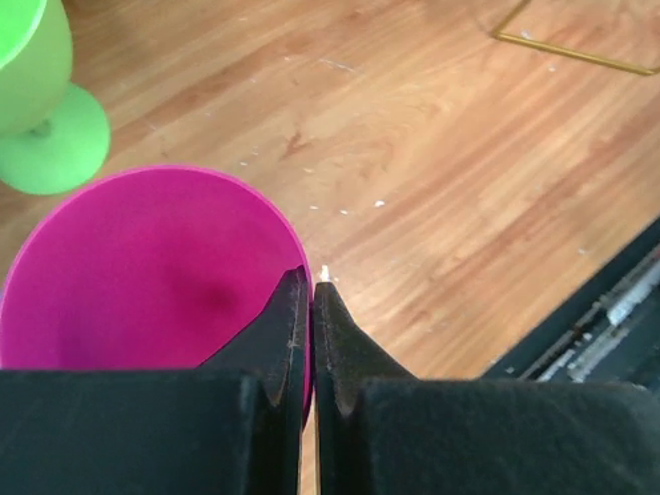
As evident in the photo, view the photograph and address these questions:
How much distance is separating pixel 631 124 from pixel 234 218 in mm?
398

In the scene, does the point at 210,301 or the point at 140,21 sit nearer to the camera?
the point at 210,301

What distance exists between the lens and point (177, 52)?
0.338 meters

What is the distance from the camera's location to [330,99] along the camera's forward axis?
0.361m

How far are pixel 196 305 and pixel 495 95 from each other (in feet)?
1.018

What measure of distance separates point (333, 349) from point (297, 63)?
11.97 inches

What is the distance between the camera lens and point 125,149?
12.68 inches

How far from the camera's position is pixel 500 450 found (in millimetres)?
32

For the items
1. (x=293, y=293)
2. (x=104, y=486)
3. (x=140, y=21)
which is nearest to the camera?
(x=104, y=486)

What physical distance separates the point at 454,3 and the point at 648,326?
0.956 ft

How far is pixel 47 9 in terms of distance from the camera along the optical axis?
0.540 feet

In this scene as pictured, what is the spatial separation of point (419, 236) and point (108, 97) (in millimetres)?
226

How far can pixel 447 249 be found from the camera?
370 millimetres

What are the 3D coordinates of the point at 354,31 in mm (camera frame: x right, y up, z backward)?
(18, 158, -373)

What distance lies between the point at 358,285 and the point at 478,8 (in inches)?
9.46

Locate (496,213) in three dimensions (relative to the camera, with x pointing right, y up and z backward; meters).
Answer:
(0.122, 0.025, -0.384)

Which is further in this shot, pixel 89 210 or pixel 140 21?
pixel 140 21

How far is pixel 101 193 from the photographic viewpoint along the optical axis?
13.7 centimetres

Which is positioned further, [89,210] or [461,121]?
[461,121]

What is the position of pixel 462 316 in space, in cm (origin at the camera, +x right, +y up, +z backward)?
(9.2, -4.7, -36.7)

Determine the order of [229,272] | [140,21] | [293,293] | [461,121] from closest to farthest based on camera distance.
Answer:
[293,293]
[229,272]
[140,21]
[461,121]

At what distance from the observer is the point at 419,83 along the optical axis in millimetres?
381

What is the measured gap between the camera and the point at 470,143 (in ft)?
1.265
